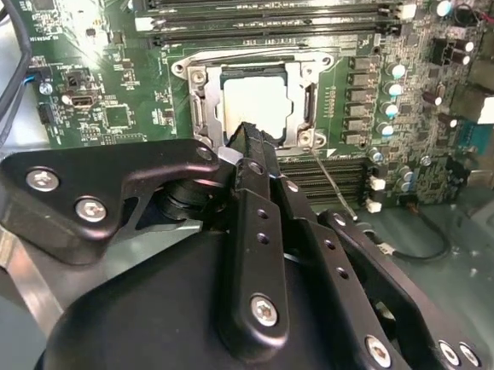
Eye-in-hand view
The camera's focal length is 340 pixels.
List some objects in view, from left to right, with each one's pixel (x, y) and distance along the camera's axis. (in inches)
- black ram slot: [345, 29], 8.1 in
- black ram slot: [369, 10], 7.8 in
- silver cylindrical capacitor: [374, 153], 9.5 in
- silver cylindrical capacitor: [384, 129], 9.1 in
- silver cylindrical capacitor: [389, 109], 8.8 in
- silver cylindrical capacitor: [392, 89], 8.5 in
- silver cylindrical capacitor: [397, 71], 8.3 in
- silver cylindrical capacitor: [403, 186], 10.0 in
- silver cylindrical capacitor: [406, 173], 9.8 in
- black cable: [443, 252], 8.7 in

